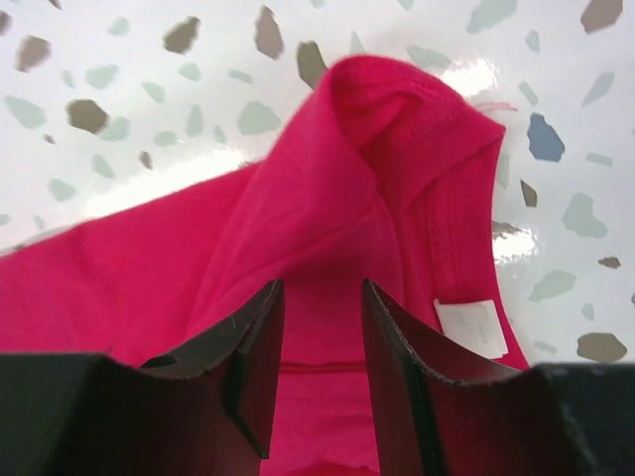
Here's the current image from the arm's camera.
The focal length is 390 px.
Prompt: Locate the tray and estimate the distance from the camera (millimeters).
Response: no tray visible

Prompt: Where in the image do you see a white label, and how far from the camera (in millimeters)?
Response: column 471, row 328, 165 mm

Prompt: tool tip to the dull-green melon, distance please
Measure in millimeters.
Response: not found

